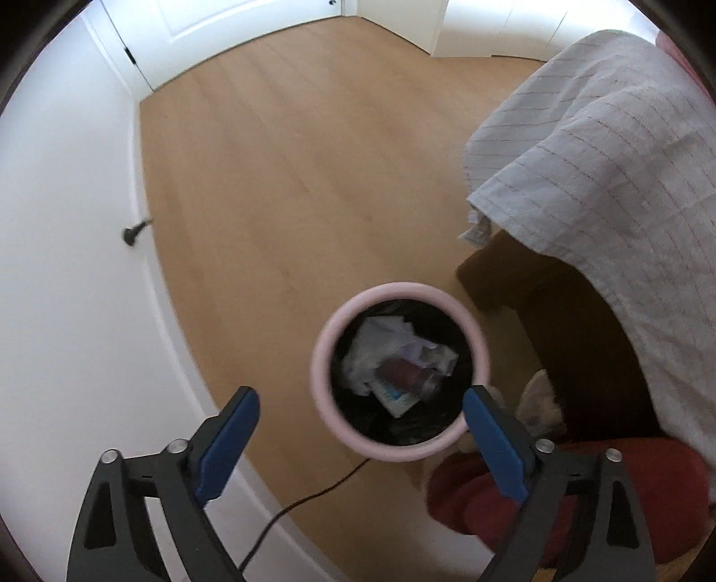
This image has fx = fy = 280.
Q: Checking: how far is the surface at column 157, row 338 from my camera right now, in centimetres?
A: Roughly 43.1 cm.
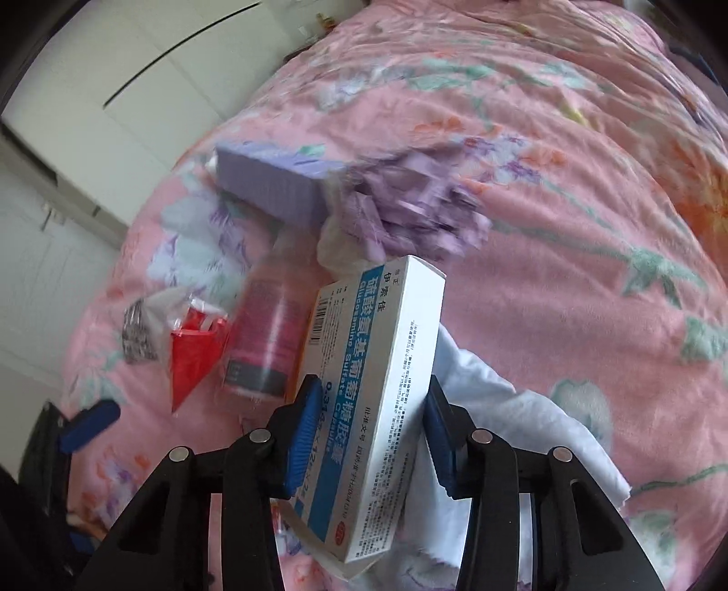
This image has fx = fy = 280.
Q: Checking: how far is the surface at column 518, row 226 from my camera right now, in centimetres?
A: Roughly 12.9 cm.
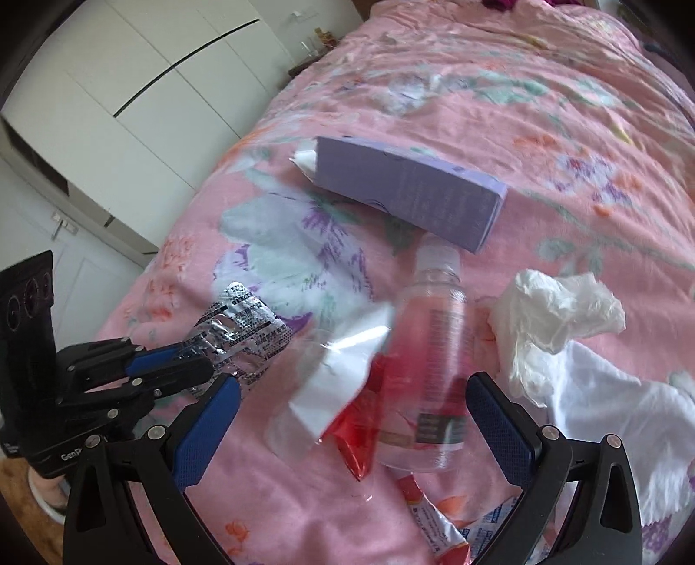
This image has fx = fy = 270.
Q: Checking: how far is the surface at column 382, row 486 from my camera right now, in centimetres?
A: Roughly 11.9 cm.
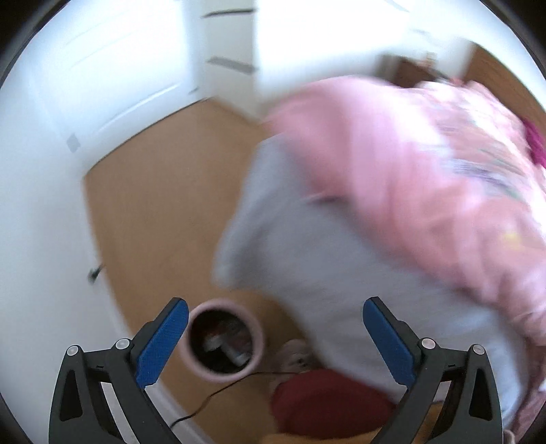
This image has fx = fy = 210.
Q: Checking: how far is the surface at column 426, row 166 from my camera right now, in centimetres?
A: Roughly 15.1 cm.
